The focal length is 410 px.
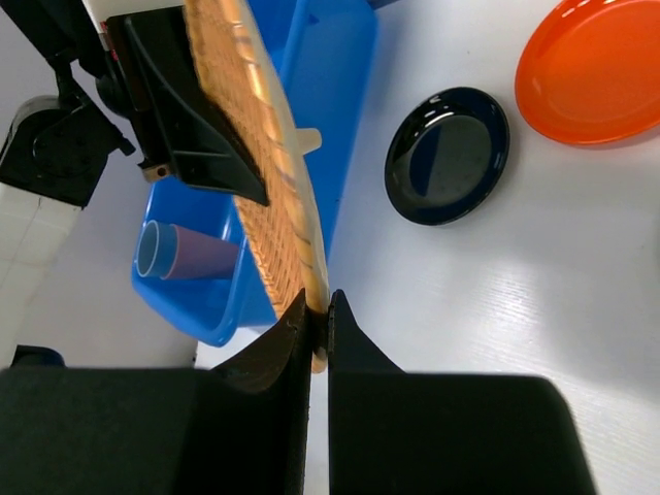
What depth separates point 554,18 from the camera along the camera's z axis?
1.181 ft

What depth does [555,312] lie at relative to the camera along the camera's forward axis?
1.095 feet

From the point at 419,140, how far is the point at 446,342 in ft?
0.73

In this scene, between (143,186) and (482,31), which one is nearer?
(482,31)

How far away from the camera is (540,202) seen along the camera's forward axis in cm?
35.9

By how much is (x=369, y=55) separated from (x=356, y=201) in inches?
7.96

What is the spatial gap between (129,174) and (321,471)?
77.3 centimetres

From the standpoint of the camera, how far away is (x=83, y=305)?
70.5cm

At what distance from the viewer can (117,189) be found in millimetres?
716

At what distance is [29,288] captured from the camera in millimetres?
312

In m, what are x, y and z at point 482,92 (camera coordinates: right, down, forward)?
(0.143, -0.152, 0.402)

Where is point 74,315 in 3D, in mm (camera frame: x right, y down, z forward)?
(-461, 123, 698)

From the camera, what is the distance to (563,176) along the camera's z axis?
0.35 m

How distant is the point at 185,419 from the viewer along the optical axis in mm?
31

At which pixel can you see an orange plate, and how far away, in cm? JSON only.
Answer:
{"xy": [592, 67], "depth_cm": 34.0}

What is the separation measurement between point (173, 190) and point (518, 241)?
1.889ft

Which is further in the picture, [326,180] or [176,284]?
[176,284]

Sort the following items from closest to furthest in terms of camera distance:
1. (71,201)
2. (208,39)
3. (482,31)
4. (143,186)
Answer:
(208,39)
(71,201)
(482,31)
(143,186)
